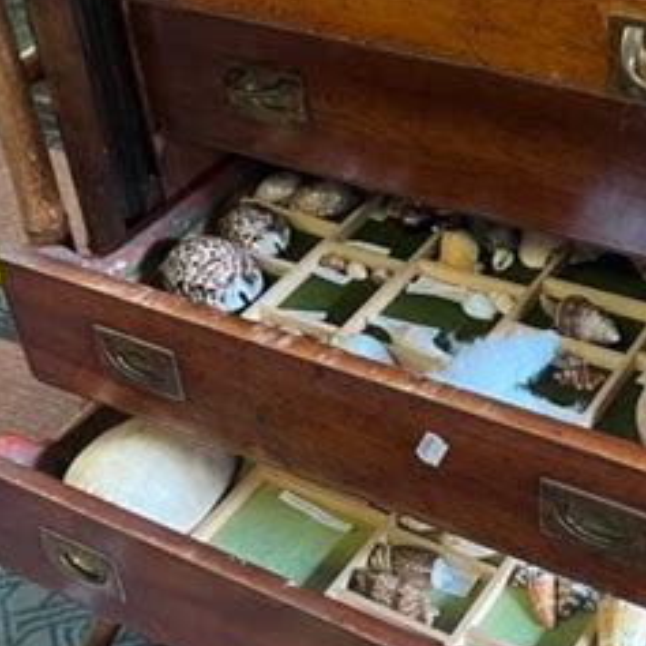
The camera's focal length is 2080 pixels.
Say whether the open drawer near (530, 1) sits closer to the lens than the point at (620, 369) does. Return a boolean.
true

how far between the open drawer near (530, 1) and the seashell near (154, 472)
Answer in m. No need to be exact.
0.5 m

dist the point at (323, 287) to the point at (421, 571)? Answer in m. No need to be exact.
0.2 m

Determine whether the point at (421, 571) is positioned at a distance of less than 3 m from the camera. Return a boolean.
true

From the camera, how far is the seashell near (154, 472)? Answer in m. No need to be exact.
1.5 m

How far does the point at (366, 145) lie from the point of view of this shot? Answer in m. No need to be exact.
1.5 m

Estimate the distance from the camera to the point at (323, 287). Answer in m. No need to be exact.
1.6 m

